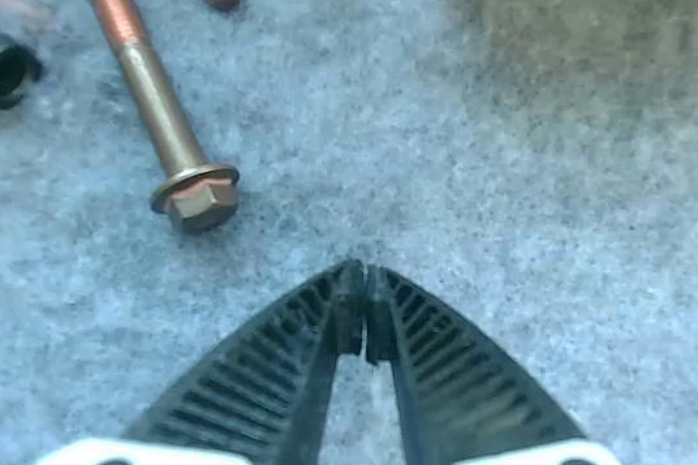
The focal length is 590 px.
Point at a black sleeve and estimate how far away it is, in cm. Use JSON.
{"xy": [0, 70], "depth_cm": 14.0}
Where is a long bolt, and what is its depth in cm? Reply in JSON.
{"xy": [149, 89], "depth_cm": 14.0}
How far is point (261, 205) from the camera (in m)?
0.141
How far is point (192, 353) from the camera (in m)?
0.138
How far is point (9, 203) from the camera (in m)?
0.146
